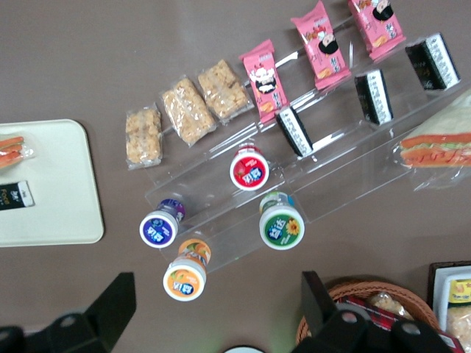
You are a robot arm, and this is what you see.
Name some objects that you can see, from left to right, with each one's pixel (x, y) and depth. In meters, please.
- white tray: [60, 179], 0.587 m
- pink snack packet: [259, 63], 0.458 m
- pink snack packet: [316, 30], 0.442 m
- clear plastic tray: [349, 160], 0.551 m
- pink snack packet: [380, 28], 0.439 m
- brown wicker basket: [418, 309], 0.562 m
- wrapped sandwich: [444, 140], 0.329 m

